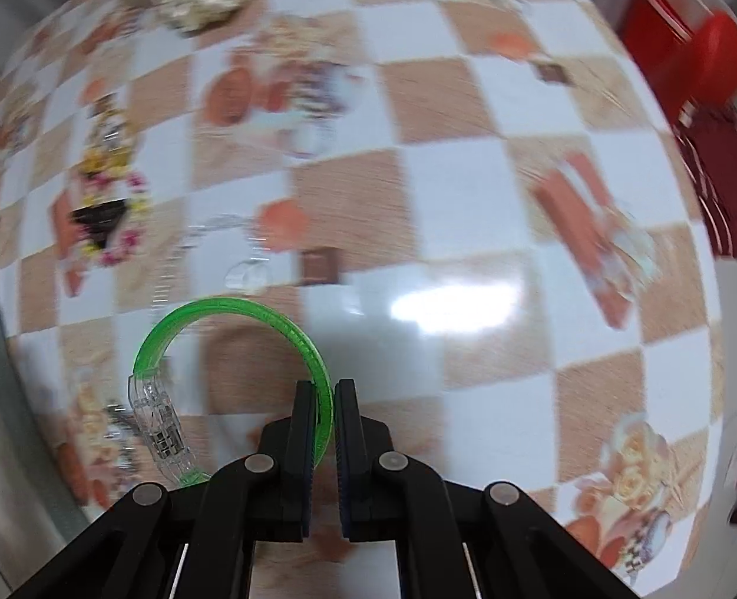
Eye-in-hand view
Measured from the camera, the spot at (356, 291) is 0.185 metres away.
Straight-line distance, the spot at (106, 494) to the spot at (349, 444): 0.228 metres.
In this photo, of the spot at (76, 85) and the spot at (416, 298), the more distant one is the spot at (76, 85).
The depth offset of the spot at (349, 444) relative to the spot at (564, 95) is -0.107 metres.
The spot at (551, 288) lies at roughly 0.178 metres from the camera.
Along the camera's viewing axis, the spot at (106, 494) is 0.178 metres out.
